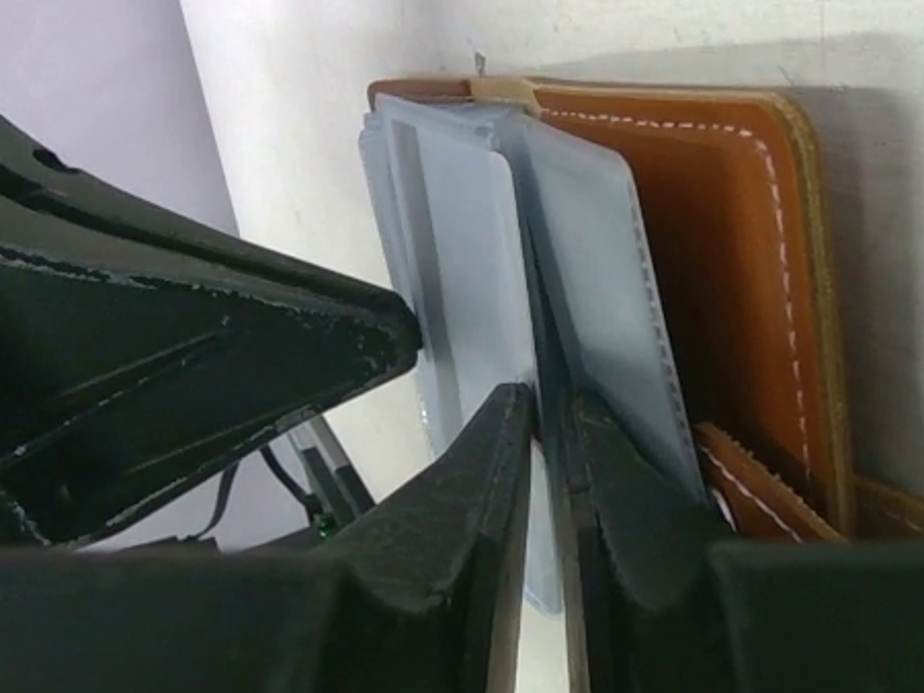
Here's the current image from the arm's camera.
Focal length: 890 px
<question>Depth reading at the card holder at (736, 267)?</question>
<answer>~10 centimetres</answer>
